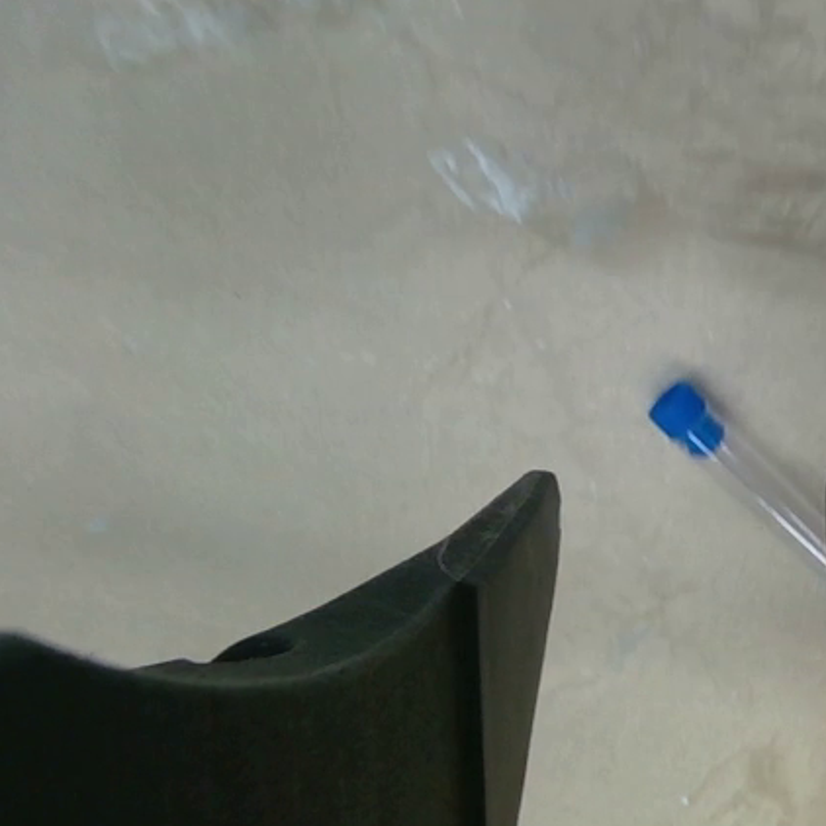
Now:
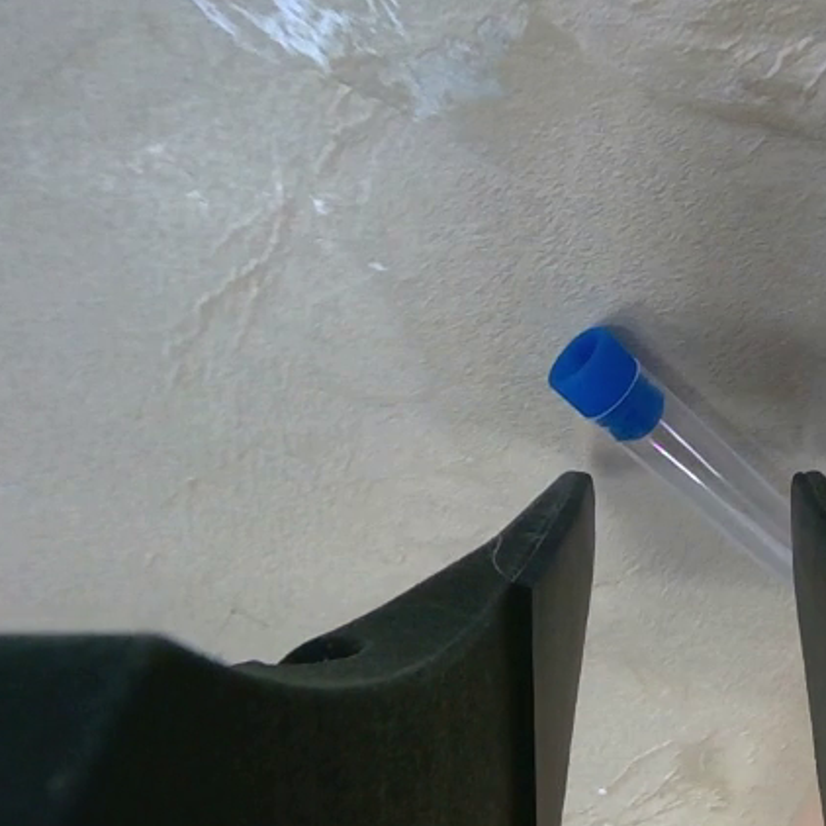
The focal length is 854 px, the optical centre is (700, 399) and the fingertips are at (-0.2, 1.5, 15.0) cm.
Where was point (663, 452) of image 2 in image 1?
[728, 472]
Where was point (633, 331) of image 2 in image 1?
[702, 383]
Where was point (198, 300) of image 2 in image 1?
[427, 370]
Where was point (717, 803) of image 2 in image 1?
[782, 817]
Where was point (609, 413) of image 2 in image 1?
[688, 443]
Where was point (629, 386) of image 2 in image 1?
[700, 421]
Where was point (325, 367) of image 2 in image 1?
[500, 414]
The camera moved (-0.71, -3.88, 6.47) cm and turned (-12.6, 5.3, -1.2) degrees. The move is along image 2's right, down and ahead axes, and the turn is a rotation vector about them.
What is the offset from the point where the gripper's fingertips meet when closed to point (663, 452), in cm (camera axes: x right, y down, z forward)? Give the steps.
Same point in image 1: (728, 472)
Lens distortion: small
Without the rotation = (728, 472) rotated by (12.6, -5.3, 1.2) degrees = (649, 283)
Parallax in y = 283 - 452 = -169 px
Pixels from centre = 283 - 399 = -116 px
Depth = (focal length * move down - pixels from centre * move ahead) / parallax = (854 * (-3.88) - (-116) * 6.47) / (-169) = (-3313.52 - (-750.52)) / (-169) = -2563 / (-169) = 15.2 cm
Right of the camera = (x - centre x) * depth / focal length = (663 - 700) * 15.2 / 854 = -0.7 cm
Down from the camera = (y - centre y) * depth / focal length = (452 - 399) * 15.2 / 854 = 0.9 cm
From the fingertips = (right, down, depth) - fingertips = (-0.7, 0.9, 15.2) - (-0.2, 1.5, 15.0) = (-0.5, -0.6, 0.2) cm
Between the fingers? maybe
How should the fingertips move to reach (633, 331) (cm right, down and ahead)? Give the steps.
Same point in image 1: (702, 383)
Lens distortion: small
Without the rotation = (702, 383) rotated by (12.6, -5.3, 1.2) degrees = (624, 190)
Parallax in y = 190 - 331 = -141 px
Pixels from centre = 190 - 399 = -209 px
Depth = (focal length * move down - pixels from centre * move ahead) / parallax = (854 * (-3.88) - (-209) * 6.47) / (-141) = (-3313.52 - (-1352.23)) / (-141) = -1961.29 / (-141) = 13.9 cm
Right of the camera = (x - centre x) * depth / focal length = (633 - 700) * 13.9 / 854 = -1.1 cm
Down from the camera = (y - centre y) * depth / focal length = (331 - 399) * 13.9 / 854 = -1.1 cm
From the fingertips = (right, down, depth) - fingertips = (-1.1, -1.1, 13.9) - (-0.2, 1.5, 15.0) = (-0.9, -2.6, -1.1) cm
Between the fingers? no
